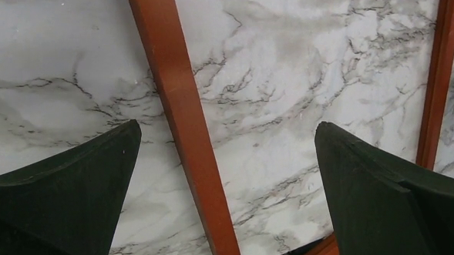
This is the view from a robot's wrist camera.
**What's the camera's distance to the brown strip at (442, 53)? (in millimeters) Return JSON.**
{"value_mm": 351}

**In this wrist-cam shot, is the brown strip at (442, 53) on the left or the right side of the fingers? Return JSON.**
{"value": "right"}

